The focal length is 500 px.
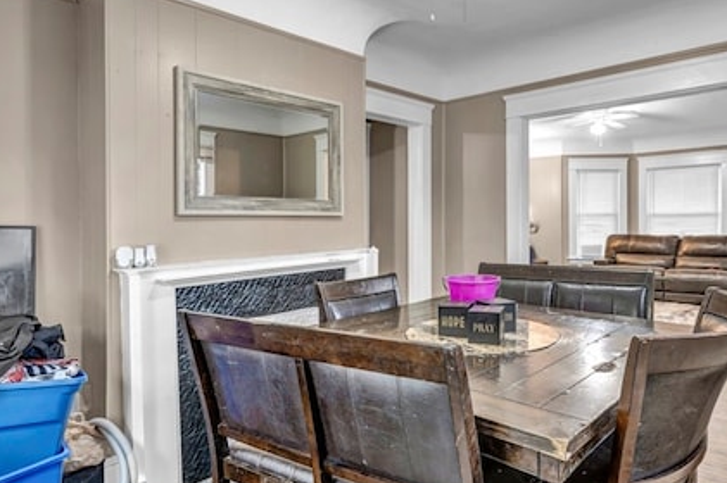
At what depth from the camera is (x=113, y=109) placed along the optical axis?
2250mm

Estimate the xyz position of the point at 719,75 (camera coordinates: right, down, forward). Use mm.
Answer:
(2200, -1029, 2812)

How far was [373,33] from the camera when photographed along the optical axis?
3277 millimetres

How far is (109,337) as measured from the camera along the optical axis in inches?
91.3

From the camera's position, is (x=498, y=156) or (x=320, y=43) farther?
(x=498, y=156)

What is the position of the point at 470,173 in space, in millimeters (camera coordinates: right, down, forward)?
(934, -592, 4220)

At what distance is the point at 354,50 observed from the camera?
124 inches

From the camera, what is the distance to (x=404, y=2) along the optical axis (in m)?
3.05

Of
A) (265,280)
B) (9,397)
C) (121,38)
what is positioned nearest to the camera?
(9,397)

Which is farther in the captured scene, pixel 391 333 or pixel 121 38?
pixel 121 38

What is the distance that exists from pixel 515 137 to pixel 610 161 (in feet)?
16.5

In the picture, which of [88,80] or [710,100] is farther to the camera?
[710,100]

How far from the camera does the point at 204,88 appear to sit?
252 cm

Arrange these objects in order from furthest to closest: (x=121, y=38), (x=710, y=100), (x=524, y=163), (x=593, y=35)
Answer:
(x=710, y=100), (x=524, y=163), (x=593, y=35), (x=121, y=38)

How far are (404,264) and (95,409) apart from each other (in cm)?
255

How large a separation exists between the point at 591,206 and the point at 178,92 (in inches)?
294

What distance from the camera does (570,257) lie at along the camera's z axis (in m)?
8.19

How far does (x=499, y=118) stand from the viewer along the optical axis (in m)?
4.00

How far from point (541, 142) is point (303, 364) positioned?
25.3 feet

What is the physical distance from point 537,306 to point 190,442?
1760 mm

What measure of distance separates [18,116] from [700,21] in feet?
12.2

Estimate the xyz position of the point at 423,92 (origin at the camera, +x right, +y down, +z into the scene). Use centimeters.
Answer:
(53, -128, 420)

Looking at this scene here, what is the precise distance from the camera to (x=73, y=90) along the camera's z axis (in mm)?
2475
